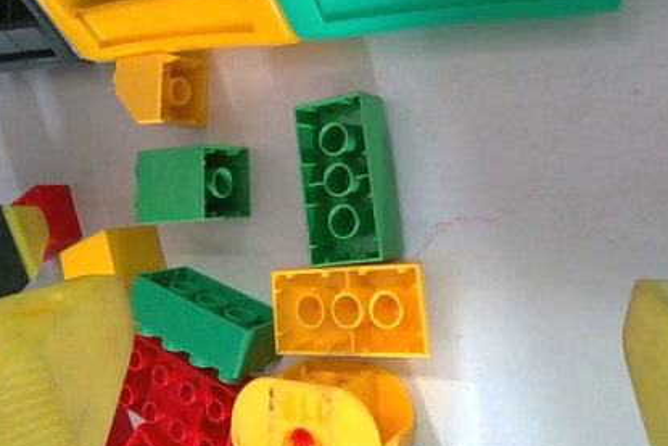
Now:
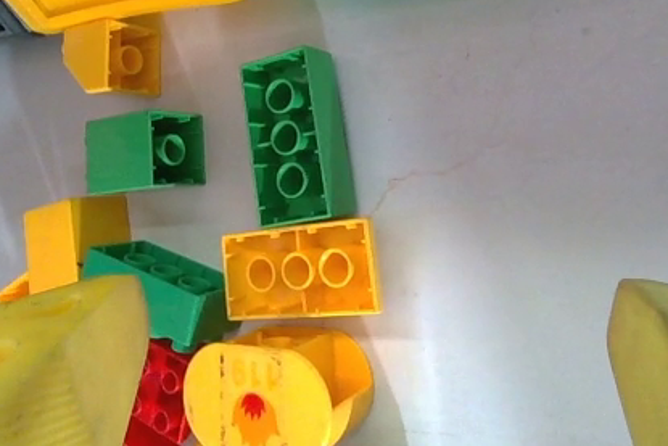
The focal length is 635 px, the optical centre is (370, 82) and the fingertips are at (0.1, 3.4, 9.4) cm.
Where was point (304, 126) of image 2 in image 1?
[356, 169]
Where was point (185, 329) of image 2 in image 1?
[234, 361]
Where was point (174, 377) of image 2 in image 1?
[220, 406]
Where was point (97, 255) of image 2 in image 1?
[144, 281]
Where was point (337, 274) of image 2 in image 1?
[386, 316]
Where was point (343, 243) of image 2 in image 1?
[394, 286]
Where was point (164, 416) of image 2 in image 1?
[209, 444]
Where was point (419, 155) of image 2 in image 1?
[466, 201]
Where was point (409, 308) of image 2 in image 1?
[454, 350]
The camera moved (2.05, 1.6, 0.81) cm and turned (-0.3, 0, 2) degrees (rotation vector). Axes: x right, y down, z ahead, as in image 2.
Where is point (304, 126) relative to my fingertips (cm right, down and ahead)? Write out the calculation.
Match in image 1: (356, 169)
Lens distortion: small
With the camera's turn undone = (356, 169) rotated by (0.3, 0, -2) degrees = (359, 166)
Disparity in x = 359 − 304 = 55 px
Pixels from centre = 359 − 370 = -11 px
Depth = (focal length × move right − pixels from centre × move ahead) / disparity = (635 × 2.05 − (-11) × 0.81) / 55 = (1301.75 − (-8.91)) / 55 = 1310.66 / 55 = 23.8 cm
Right of the camera = (x − centre x) × depth / focal length = (304 − 370) × 23.8 / 635 = -2.5 cm
Down from the camera = (y − centre y) × depth / focal length = (126 − 82) × 23.8 / 635 = 1.6 cm
Offset = (right, down, depth) − fingertips = (-2.5, 1.6, 23.8) − (0.1, 3.4, 9.4) = (-2.6, -1.8, 14.4) cm
Between the fingers? no
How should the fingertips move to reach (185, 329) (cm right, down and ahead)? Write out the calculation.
Match in image 1: (234, 361)
Lens distortion: small
With the camera's turn undone = (234, 361) rotated by (0.3, 0, -2) degrees = (244, 362)
Disparity in x = 244 − 185 = 59 px
Pixels from centre = 244 − 370 = -126 px
Depth = (focal length × move right − pixels from centre × move ahead) / disparity = (635 × 2.05 − (-126) × 0.81) / 59 = (1301.75 − (-102.06)) / 59 = 1403.81 / 59 = 23.8 cm
Right of the camera = (x − centre x) × depth / focal length = (185 − 370) × 23.8 / 635 = -6.9 cm
Down from the camera = (y − centre y) × depth / focal length = (329 − 82) × 23.8 / 635 = 9.3 cm
Offset = (right, down, depth) − fingertips = (-6.9, 9.3, 23.8) − (0.1, 3.4, 9.4) = (-7.0, 5.9, 14.4) cm
Between the fingers? no
